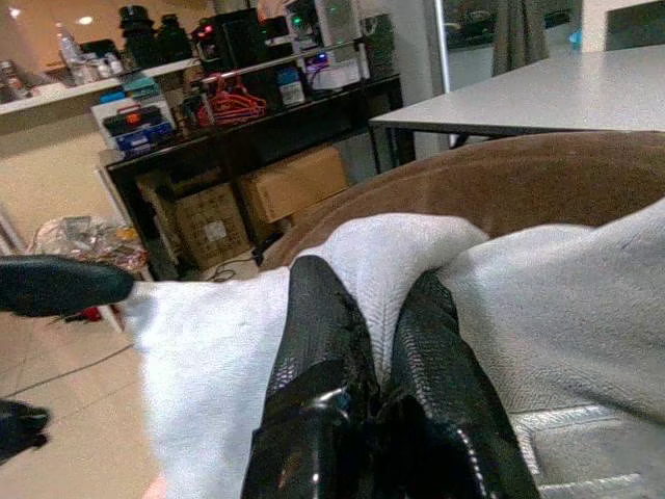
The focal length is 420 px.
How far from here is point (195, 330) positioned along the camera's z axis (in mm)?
119

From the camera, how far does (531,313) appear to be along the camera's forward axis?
88mm

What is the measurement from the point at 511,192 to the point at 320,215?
0.29m

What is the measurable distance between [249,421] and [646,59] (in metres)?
1.10

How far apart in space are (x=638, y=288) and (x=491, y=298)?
0.087 feet

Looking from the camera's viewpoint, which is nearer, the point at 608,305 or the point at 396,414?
the point at 396,414

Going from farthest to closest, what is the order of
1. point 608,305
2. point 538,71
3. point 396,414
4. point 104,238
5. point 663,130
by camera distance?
point 104,238 > point 538,71 > point 663,130 > point 608,305 > point 396,414

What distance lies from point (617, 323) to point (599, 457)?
0.03 metres

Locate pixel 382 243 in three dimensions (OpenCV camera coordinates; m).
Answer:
(0.010, 0.000, 0.083)

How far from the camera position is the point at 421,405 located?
5.7cm

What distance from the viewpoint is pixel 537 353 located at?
8.6 cm

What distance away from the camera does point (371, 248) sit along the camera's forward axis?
0.08m

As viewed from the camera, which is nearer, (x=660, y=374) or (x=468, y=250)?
(x=660, y=374)

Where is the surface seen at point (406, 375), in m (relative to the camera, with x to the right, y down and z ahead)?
(0.011, 0.019, 0.061)

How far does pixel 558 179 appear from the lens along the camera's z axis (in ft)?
1.63

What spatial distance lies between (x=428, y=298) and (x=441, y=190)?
563 mm

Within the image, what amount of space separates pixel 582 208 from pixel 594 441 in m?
0.46

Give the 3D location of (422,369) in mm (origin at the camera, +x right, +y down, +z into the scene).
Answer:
(13, 18, 60)

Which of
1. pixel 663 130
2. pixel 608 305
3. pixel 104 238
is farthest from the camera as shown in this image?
pixel 104 238

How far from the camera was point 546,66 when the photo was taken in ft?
3.57

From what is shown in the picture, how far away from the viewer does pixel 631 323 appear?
0.260 feet

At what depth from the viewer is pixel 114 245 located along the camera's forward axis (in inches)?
65.90
